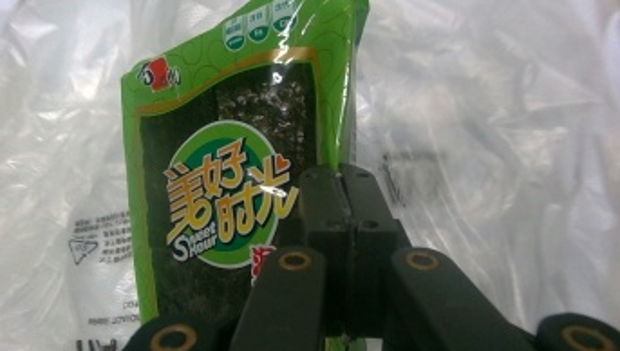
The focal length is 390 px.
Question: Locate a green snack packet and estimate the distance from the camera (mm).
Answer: (226, 167), 126mm

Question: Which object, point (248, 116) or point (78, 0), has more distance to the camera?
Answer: Point (78, 0).

